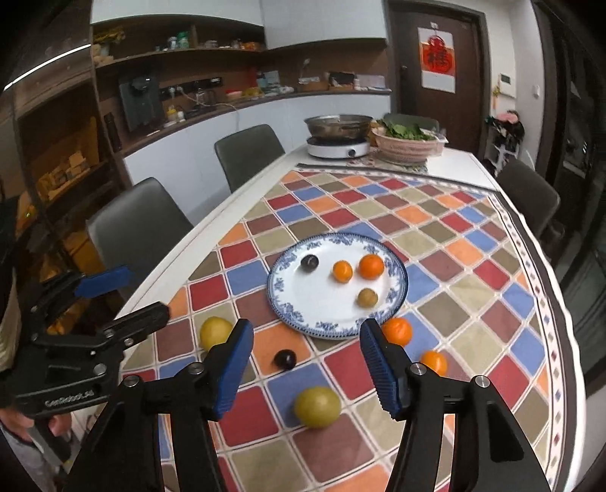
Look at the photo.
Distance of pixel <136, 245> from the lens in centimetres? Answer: 68.4
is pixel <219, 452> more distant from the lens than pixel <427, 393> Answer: yes
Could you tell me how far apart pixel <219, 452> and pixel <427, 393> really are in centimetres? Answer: 25.5
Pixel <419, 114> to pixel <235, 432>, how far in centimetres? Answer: 252.5
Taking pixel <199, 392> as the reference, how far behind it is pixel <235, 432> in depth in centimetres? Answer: 14.1
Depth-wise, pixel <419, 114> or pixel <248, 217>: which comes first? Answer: pixel <248, 217>
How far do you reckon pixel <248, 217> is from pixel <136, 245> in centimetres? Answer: 49.8
